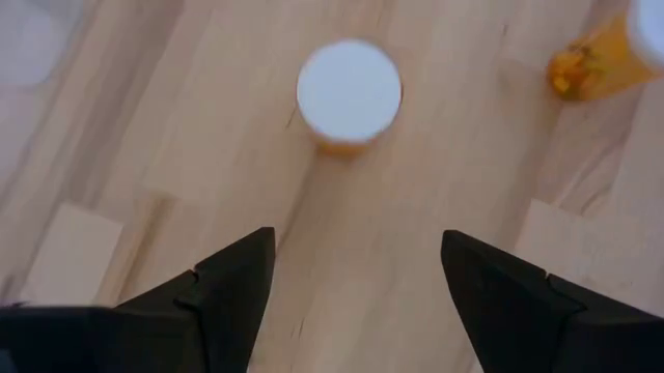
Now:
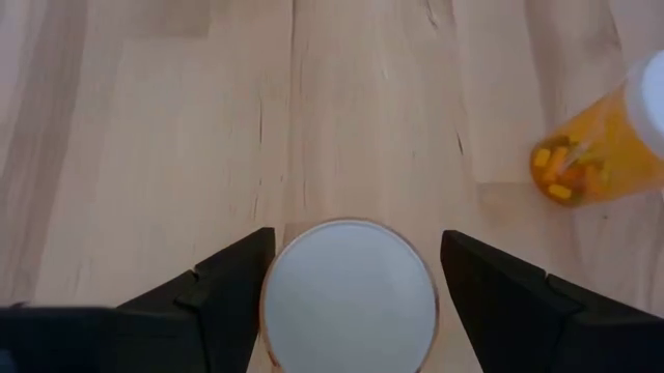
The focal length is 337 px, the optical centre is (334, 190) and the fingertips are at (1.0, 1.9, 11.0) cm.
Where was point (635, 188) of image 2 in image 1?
[620, 90]
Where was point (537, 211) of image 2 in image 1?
[537, 99]
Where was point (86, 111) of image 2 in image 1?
out of view
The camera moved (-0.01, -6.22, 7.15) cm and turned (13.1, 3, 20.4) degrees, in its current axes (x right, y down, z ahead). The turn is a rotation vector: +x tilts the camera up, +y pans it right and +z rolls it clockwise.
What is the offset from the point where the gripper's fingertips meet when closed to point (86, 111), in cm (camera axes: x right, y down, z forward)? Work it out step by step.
Match in image 1: out of view, so can't triangulate
Depth: about 17.9 cm
Right of the camera: about -13.3 cm
Down from the camera: about -4.3 cm
Offset = (right, down, depth) - fingertips = (-13.3, -4.3, 17.9) - (1.0, 1.9, 11.0) = (-14.3, -6.2, 6.9) cm
If I closed now, would that point be between the fingertips? no
